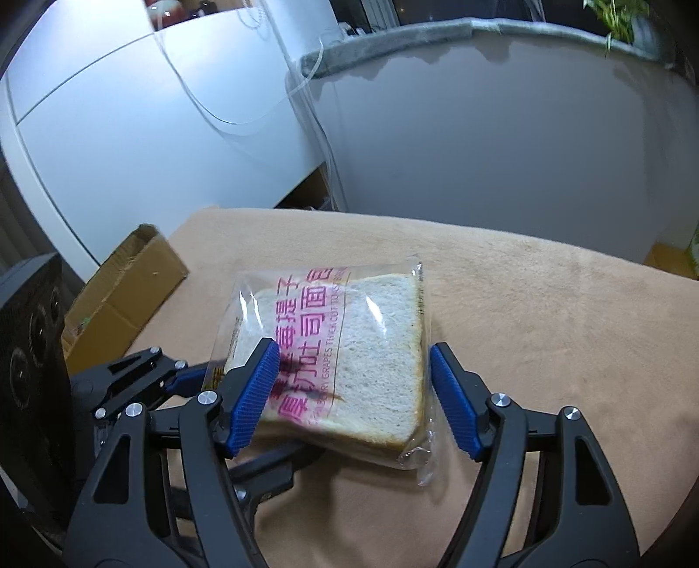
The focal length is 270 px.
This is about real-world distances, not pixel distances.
Please estimate how far point (325, 285) lies from point (257, 499). Roughly is fine. Tell me briefly.
Answer: Approximately 98 millimetres.
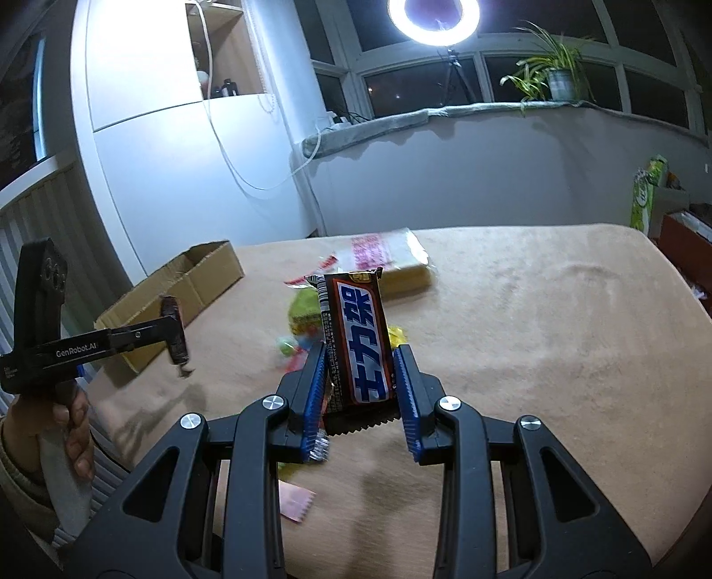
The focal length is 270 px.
Please estimate how far point (541, 184) lies from point (454, 422). Roughly is fine. Tell me briefly.
Answer: Approximately 809 millimetres.
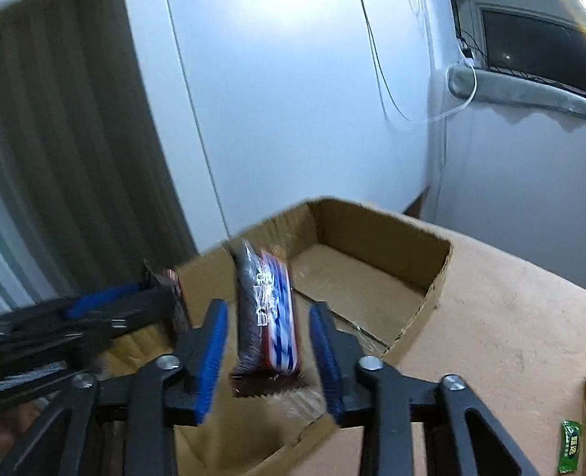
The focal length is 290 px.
Please estimate how far point (411, 188) lies from point (351, 187). Roughly is fine. Tell me briefly.
Answer: Approximately 278 millimetres.
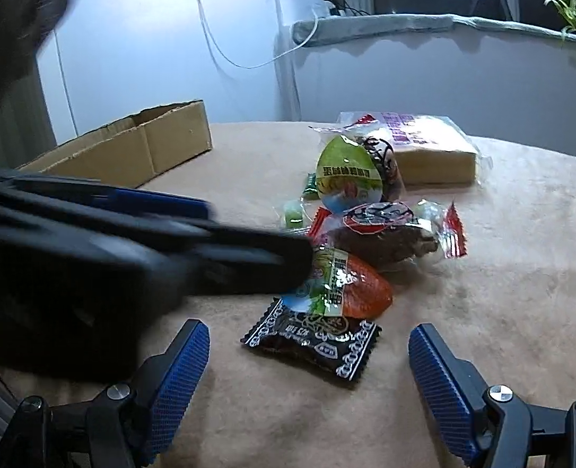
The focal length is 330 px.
Please estimate how far point (262, 365) lies from point (325, 351). Roughly is fine. Tell me briefly.
Answer: Approximately 26 millimetres.
